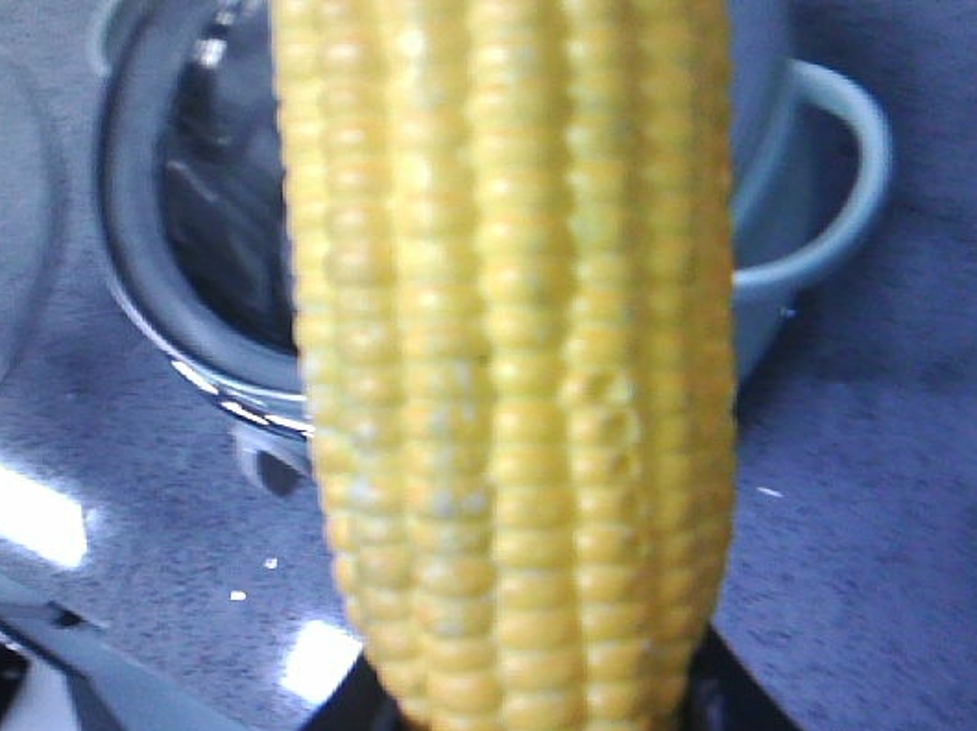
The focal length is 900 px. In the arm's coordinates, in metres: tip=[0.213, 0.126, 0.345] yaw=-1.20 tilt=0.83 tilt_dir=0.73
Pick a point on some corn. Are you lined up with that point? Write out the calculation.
Corn: at (510, 165)
Spot straight below the gripper: (520, 669)
Gap right in the image ≈ 0.023 m
Gap up in the image ≈ 0.029 m
Image right, in the arm's axes = (cos(yaw), sin(yaw)) = (cos(-1.20), sin(-1.20)) = (0.362, -0.932)
Image up, in the arm's axes = (-sin(yaw), cos(yaw)) = (0.932, 0.362)
Move = gap right × image right + gap up × image up = 0.023 × (0.362, -0.932) + 0.029 × (0.932, 0.362) = (0.035, -0.011) m
New position = tip + move = (0.213, 0.126) + (0.035, -0.011) = (0.248, 0.115) m
Length of the move = √(0.035² + (-0.011)²) = 0.037 m
Lined up (within 0.02 m)? 0.037 ≥ 0.02, so no
